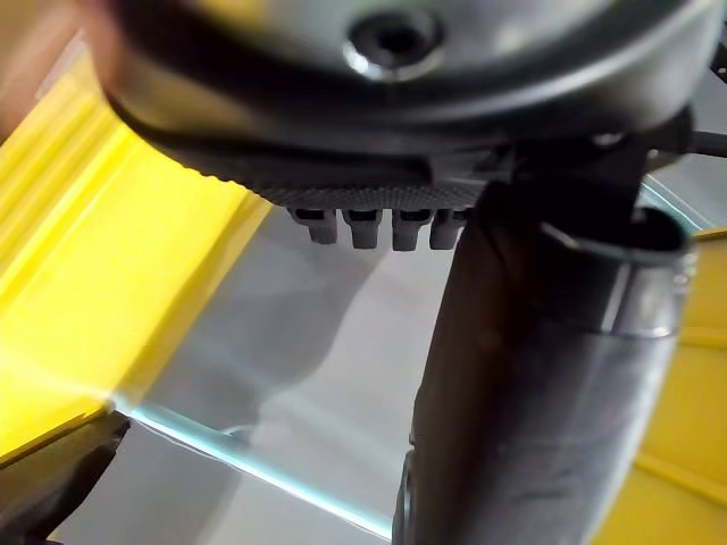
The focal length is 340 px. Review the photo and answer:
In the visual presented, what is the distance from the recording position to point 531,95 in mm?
43

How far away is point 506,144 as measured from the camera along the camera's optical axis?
0.161 ft

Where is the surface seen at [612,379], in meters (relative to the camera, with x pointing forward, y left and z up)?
(0.047, -0.032, -0.012)

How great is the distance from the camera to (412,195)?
0.069 m

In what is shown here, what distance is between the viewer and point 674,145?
3.17 inches

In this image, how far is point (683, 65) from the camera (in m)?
0.042

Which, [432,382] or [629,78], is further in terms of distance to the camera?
[432,382]

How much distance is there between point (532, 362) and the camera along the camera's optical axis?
0.048 meters

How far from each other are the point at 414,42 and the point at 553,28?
16mm

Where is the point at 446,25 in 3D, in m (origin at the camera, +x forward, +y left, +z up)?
(0.041, -0.008, 0.033)

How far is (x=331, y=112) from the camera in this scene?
0.046 m

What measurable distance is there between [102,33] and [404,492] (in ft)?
0.331

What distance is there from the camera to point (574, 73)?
0.042m

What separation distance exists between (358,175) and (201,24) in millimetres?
28

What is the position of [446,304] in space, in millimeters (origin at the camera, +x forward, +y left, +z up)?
(63, -13, -2)

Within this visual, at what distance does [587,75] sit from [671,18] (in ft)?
0.038

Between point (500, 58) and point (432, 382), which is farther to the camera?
point (432, 382)

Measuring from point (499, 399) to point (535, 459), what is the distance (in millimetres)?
10

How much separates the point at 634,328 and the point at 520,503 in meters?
0.032

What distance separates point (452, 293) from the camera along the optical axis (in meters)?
0.062

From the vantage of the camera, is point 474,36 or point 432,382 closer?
point 474,36
